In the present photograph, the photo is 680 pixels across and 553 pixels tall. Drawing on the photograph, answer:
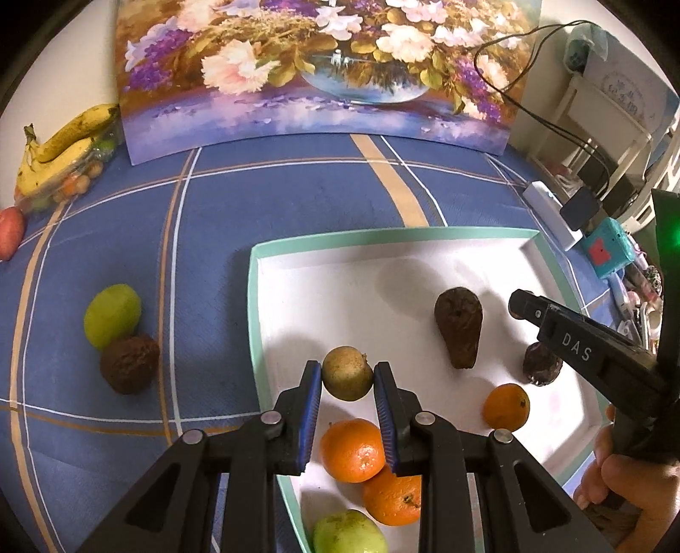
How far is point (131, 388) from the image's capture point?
0.11 meters

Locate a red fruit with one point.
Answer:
(10, 232)

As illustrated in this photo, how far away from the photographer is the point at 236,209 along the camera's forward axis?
20.0 cm

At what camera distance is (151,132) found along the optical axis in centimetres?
19.9

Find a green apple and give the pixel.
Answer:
[350, 531]

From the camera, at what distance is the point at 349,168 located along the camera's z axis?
0.811 feet

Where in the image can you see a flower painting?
(315, 72)

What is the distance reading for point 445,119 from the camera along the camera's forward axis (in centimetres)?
29.6

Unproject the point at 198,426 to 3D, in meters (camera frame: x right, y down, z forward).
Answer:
(-0.088, 0.077, 0.126)

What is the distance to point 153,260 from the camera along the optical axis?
16.7 cm

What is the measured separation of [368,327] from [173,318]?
135mm

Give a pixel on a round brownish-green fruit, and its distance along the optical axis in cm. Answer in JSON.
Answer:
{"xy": [347, 369], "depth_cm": 11.5}

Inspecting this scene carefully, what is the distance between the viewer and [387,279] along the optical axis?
0.630ft

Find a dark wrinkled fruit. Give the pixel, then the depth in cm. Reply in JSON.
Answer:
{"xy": [542, 366], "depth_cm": 15.1}

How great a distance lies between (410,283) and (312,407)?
0.13m

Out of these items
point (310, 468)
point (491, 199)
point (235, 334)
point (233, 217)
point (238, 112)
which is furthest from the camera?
point (491, 199)

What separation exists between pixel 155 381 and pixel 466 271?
25.6 centimetres

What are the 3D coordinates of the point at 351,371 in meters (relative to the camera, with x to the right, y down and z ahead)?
(0.003, 0.033, 0.115)

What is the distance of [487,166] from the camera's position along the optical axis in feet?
1.09

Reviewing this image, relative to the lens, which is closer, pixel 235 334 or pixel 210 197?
pixel 235 334

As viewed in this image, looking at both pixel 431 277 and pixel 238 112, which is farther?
pixel 238 112

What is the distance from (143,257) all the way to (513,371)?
1.038 ft

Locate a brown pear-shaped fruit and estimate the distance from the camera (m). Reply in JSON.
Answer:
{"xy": [459, 325], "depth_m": 0.158}
